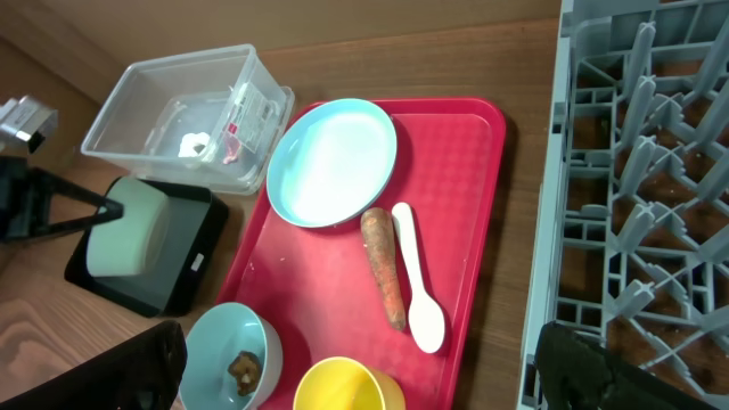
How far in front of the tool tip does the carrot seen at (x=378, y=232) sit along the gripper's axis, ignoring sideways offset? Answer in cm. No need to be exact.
26 centimeters
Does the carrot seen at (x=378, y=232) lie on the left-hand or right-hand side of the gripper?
right
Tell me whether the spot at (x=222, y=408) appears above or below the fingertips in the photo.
below
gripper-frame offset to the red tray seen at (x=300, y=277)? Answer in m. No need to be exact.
0.07 meters to the left; 0.19 meters down; 0.29 meters forward
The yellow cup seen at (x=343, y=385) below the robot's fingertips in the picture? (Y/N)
Y
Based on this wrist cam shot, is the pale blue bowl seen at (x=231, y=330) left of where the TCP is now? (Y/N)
Y
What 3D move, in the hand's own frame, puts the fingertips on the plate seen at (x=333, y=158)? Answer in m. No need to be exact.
0.04 meters to the left; 0.08 meters down; 0.40 meters forward
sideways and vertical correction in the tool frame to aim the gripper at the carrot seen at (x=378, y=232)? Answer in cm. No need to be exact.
2 centimeters to the right; 11 centimeters down
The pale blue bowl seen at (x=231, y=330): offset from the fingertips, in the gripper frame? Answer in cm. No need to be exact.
15 centimeters to the left; 24 centimeters down; 25 centimeters forward
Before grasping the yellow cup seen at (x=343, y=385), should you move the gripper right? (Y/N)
N
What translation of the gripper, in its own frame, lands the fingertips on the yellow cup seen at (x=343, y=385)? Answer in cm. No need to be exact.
2 centimeters to the left; 20 centimeters down; 15 centimeters forward
